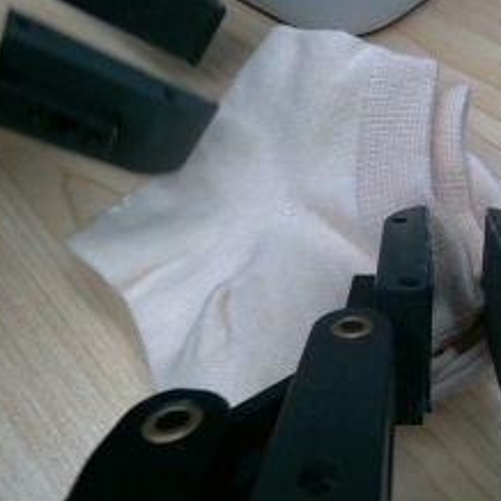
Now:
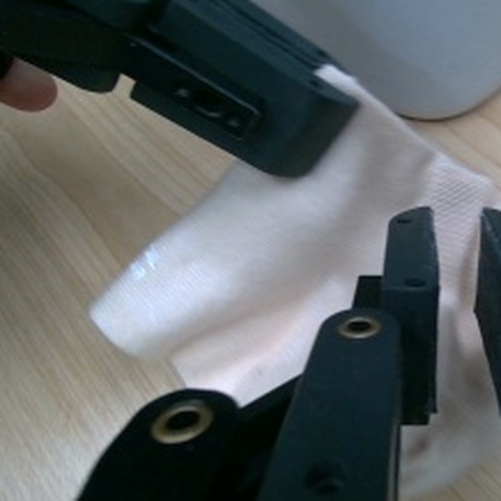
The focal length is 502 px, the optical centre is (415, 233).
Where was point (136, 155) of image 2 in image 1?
hidden
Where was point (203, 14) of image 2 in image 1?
moved
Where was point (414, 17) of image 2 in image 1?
out of view
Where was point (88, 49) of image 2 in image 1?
moved
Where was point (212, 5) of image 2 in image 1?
moved
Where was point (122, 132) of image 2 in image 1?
hidden
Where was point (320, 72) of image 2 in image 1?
moved
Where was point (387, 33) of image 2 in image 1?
out of view
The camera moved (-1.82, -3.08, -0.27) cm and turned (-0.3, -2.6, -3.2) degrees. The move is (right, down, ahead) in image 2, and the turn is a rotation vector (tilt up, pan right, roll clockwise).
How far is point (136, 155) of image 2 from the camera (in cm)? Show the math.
Same point in image 1: hidden, so can't triangulate
Depth ≈ 17.9 cm
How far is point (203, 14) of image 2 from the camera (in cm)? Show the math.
Same point in image 1: it moved, so can't triangulate
Depth ≈ 8.8 cm
